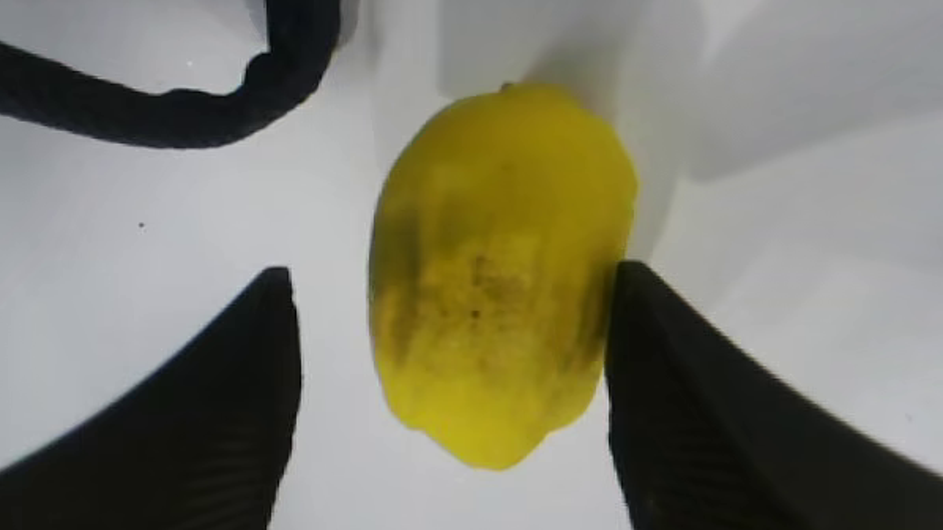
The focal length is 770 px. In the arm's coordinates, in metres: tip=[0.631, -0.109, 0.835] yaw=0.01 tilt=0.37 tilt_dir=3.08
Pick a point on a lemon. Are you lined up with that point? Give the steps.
Lemon: at (505, 212)
Where the gripper would land: (446, 318)
Error right in the image ≈ 0.007 m
Error up in the image ≈ 0.017 m
Image right, in the arm's axes = (cos(yaw), sin(yaw)) = (cos(0.01), sin(0.01)) = (1.000, 0.010)
Image up, in the arm's axes = (-sin(yaw), cos(yaw)) = (-0.010, 1.000)
Move = error right * image right + error up * image up = 0.007 * (1.000, 0.010) + 0.017 * (-0.010, 1.000) = (0.007, 0.017) m
New position = tip + move = (0.631, -0.109) + (0.007, 0.017) = (0.638, -0.092) m
Length of the move = sqrt(0.007^2 + 0.017^2) = 0.018 m
Lined up (within 0.02 m)? 0.018 < 0.02, so yes
